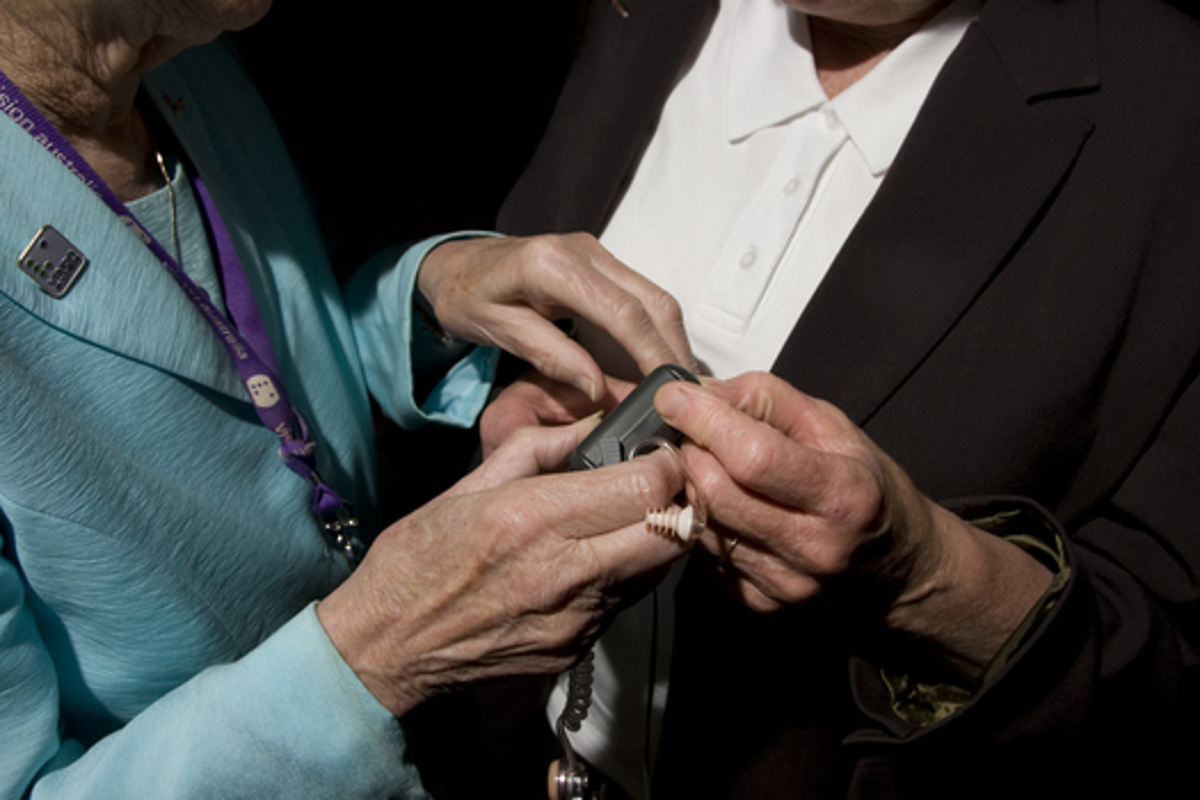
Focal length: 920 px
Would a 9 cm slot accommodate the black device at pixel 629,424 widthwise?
Yes
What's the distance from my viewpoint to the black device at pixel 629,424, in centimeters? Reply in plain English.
The depth of the black device at pixel 629,424 is 58.9 cm.
